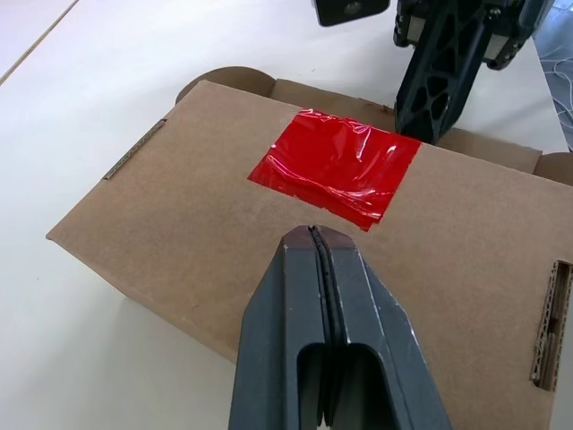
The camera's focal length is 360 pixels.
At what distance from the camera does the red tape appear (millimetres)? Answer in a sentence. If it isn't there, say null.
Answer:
It's roughly 120 mm from the lens.
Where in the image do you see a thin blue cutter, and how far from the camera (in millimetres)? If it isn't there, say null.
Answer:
null
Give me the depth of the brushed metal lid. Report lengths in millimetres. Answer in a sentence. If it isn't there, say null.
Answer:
null
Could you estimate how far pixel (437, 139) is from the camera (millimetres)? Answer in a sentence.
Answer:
The depth is 157 mm.
